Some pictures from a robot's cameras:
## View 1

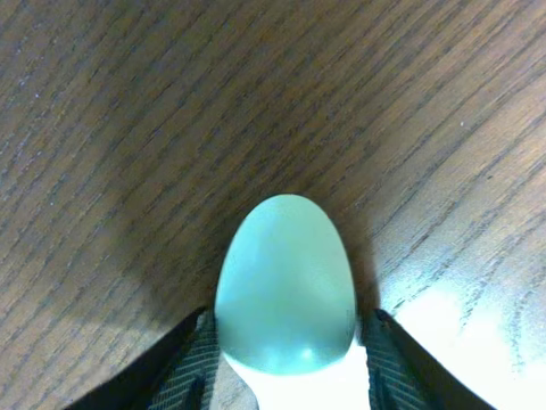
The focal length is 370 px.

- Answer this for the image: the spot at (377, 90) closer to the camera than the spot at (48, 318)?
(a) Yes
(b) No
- a
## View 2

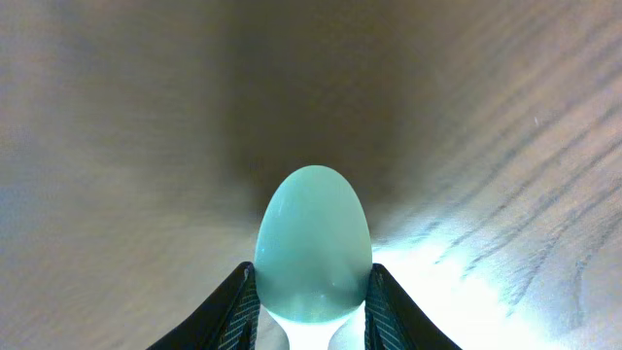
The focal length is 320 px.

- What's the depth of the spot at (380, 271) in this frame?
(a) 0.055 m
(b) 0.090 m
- b
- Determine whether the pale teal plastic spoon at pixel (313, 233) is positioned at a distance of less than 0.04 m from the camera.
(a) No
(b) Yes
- a
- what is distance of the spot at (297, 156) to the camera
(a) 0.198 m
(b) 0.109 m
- b
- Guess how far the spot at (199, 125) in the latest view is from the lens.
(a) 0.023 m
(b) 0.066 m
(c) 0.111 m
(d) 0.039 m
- c
